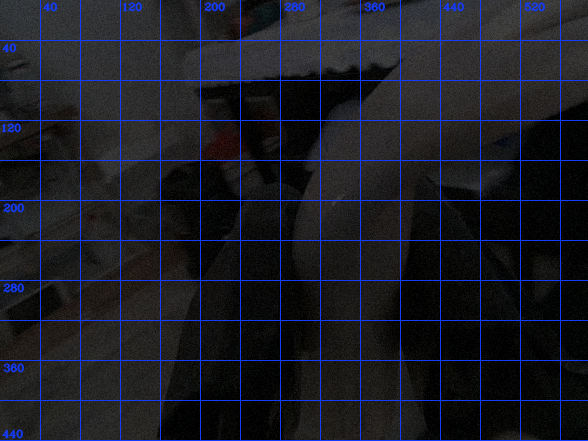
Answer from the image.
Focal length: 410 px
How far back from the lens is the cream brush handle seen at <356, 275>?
Around 64 mm
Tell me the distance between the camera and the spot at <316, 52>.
Around 864 mm
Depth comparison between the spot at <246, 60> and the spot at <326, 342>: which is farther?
The spot at <246, 60>
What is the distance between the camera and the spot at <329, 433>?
Around 95 mm
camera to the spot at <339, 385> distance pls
Around 83 mm
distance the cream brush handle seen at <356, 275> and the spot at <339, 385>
Around 31 mm
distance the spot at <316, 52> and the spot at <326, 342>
Around 876 mm
